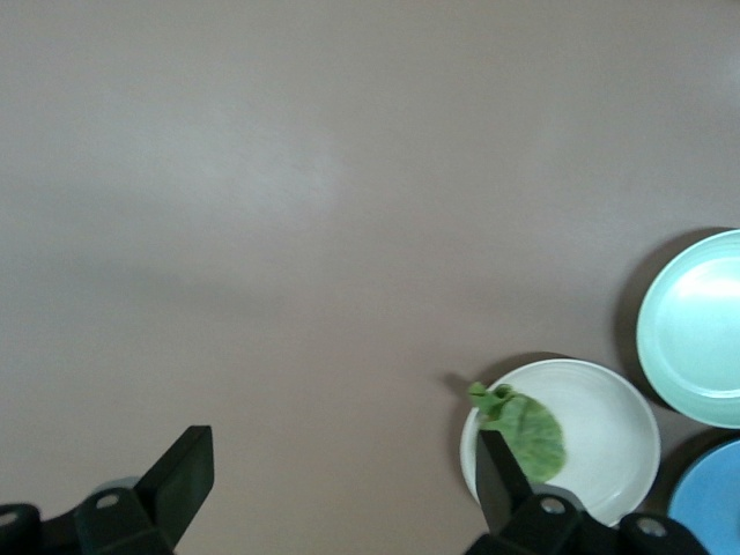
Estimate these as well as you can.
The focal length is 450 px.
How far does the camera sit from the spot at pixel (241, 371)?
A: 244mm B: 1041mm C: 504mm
C
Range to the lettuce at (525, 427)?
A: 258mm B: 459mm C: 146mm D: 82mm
B
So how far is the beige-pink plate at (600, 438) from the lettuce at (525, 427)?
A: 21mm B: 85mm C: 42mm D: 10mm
B
